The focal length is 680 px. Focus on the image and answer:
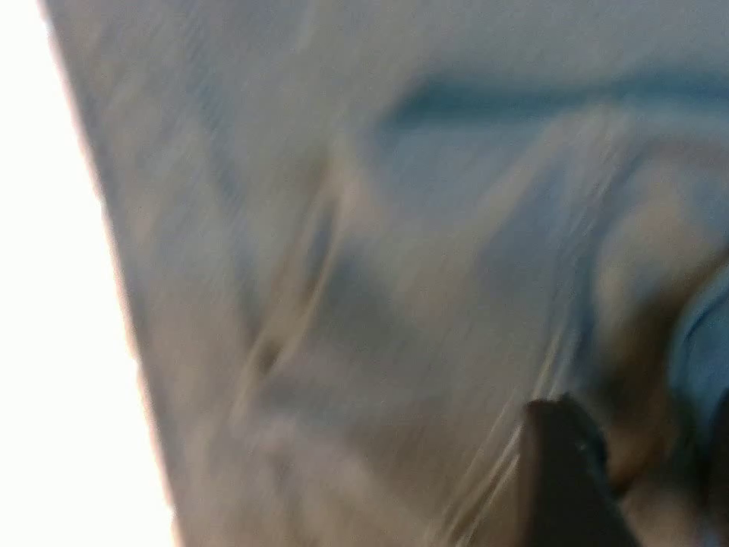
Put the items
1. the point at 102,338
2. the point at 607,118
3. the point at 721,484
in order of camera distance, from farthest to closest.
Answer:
the point at 102,338 → the point at 607,118 → the point at 721,484

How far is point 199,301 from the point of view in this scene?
149mm

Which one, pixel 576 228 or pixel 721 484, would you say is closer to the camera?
pixel 721 484

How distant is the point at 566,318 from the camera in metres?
0.139

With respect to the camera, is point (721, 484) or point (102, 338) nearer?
point (721, 484)

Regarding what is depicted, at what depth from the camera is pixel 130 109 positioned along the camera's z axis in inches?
5.57

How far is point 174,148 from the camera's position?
14.2 centimetres

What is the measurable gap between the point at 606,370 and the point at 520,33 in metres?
0.069

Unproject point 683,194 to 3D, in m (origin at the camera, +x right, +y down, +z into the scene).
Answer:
(0.062, -0.015, 0.133)

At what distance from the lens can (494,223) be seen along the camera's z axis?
0.451 ft

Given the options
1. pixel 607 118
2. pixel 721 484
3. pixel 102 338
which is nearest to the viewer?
pixel 721 484

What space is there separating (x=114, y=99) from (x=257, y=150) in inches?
1.21

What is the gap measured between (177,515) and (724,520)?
114mm

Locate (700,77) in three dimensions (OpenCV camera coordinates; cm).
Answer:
(6.4, -3.7, 12.9)

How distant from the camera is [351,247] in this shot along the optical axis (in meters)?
0.143

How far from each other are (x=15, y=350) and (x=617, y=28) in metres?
0.142

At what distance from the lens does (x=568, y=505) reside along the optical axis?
0.284ft

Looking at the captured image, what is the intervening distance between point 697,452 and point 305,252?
3.51 inches

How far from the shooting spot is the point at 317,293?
0.481ft

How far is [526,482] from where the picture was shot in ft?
0.358

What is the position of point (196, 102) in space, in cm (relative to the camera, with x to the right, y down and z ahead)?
(-3.4, -3.4, 14.0)
